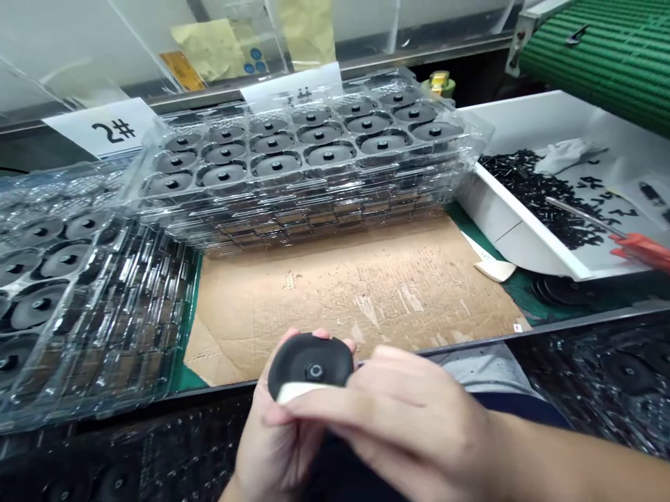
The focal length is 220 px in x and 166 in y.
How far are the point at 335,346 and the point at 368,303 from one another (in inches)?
7.12

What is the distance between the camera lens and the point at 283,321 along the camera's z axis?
1.143ft

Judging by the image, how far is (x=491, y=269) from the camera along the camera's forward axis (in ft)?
1.116

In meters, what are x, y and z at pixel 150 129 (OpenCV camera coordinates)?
(-0.325, -0.286, 0.386)

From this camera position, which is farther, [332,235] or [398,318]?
[332,235]

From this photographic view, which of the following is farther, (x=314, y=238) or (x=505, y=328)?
(x=314, y=238)

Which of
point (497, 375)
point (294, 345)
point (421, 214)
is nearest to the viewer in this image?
point (294, 345)

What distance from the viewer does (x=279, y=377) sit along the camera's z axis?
147mm

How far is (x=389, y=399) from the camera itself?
106 mm

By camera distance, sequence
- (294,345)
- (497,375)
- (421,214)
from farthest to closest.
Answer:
(421,214) > (497,375) > (294,345)

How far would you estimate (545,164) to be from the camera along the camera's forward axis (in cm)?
44.3

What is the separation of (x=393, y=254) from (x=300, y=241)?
180 millimetres

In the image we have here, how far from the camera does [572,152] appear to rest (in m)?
0.431

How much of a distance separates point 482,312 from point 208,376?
41.3 centimetres

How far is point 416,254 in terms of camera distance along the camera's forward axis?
1.256 ft

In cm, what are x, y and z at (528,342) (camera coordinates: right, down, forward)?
(39.9, 25.0, 43.7)

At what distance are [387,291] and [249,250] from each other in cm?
28.1

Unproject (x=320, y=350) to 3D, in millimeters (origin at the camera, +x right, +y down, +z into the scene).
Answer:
(-11, 102, 168)

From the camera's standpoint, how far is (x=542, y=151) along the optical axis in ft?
1.550

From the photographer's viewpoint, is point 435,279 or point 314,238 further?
point 314,238

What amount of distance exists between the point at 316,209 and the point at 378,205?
0.346 feet

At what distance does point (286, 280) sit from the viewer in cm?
38.7

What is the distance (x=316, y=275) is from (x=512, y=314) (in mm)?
308
